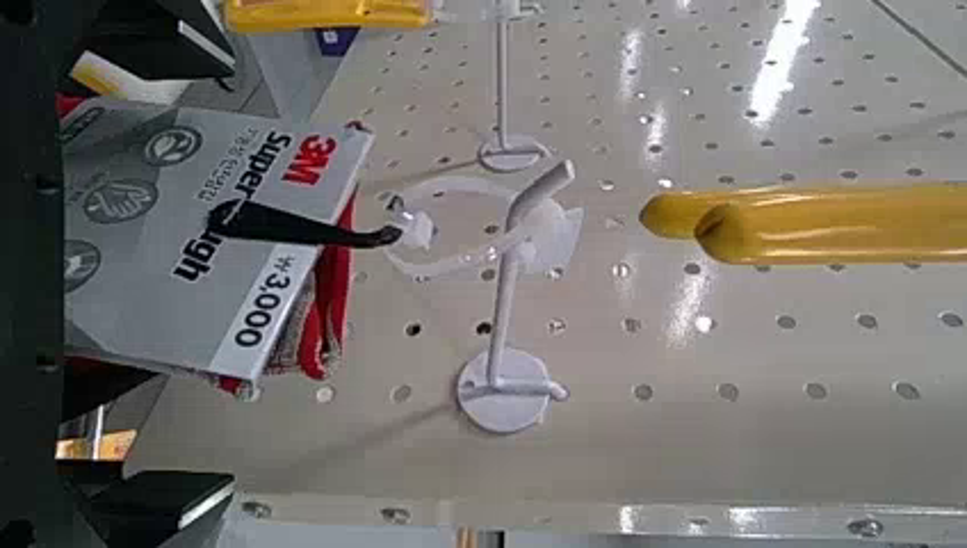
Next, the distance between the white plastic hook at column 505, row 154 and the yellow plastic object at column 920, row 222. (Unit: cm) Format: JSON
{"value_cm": 21.1}
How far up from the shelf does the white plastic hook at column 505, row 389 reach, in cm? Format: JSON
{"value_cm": 9.6}
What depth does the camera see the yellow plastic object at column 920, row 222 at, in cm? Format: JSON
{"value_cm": 7.9}
